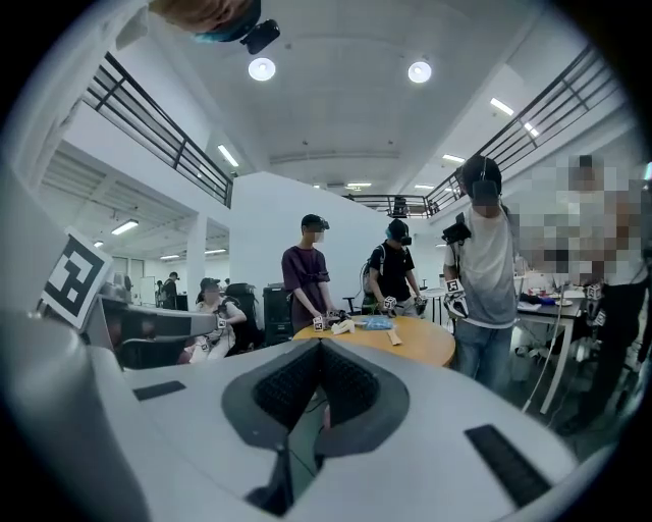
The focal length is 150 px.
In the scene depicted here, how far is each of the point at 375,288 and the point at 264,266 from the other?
2.092 meters

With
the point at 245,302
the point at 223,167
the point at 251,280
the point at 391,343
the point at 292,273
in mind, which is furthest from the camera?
the point at 223,167

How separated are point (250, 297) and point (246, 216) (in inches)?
71.12

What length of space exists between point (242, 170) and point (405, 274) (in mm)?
5581

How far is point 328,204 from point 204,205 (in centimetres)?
230.6

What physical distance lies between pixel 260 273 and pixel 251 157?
150.14 inches

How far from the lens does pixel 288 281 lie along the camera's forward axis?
1.259 metres

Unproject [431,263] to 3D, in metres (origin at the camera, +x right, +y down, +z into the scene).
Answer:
(3.955, 0.062, 4.999)

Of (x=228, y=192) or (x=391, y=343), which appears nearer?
(x=391, y=343)

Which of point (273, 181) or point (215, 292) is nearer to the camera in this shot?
point (215, 292)

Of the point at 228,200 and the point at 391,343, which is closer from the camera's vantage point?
the point at 391,343

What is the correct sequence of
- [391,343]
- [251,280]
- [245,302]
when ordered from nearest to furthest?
[391,343] → [245,302] → [251,280]

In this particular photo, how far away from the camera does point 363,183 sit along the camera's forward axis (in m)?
6.262

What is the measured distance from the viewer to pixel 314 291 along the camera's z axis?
4.390ft

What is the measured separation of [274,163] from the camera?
517.1cm

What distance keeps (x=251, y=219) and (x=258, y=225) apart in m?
0.221

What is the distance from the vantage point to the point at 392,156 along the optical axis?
4.844 metres

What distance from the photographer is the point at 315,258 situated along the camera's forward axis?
1387mm

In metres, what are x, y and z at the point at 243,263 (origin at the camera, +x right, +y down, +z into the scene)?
(-1.528, 0.032, 2.759)

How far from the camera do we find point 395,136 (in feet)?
12.706

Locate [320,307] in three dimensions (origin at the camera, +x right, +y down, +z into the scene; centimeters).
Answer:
(-3.1, 40.5, 133.8)

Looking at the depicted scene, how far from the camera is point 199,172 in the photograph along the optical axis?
7.170 feet

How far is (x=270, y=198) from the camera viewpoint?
9.538ft
